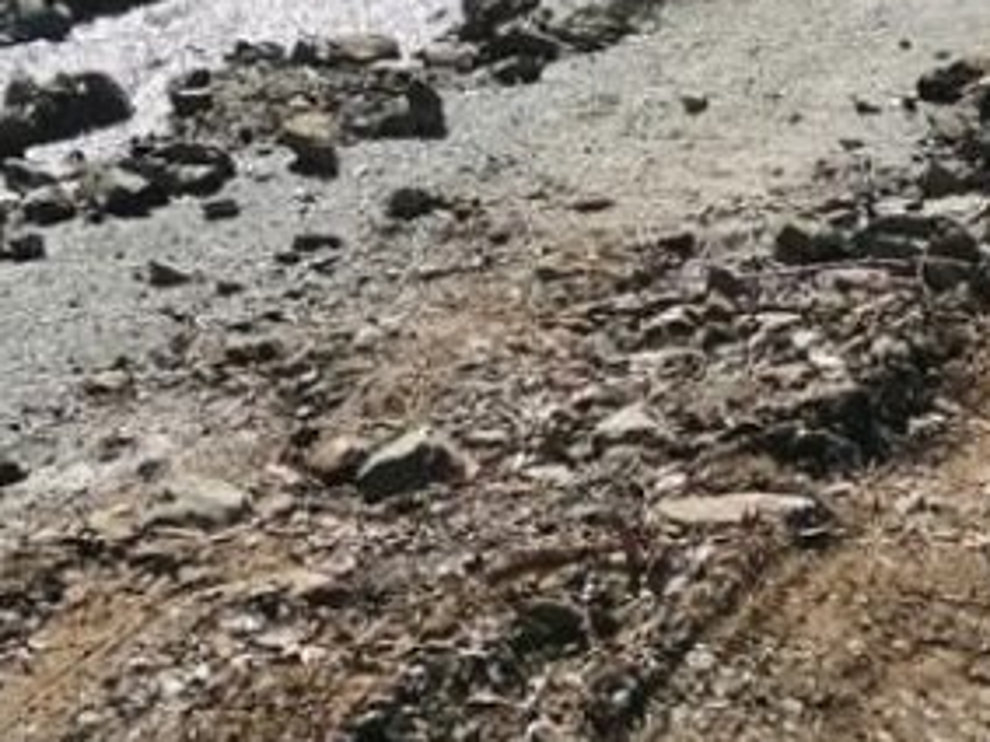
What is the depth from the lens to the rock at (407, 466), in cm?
737.5
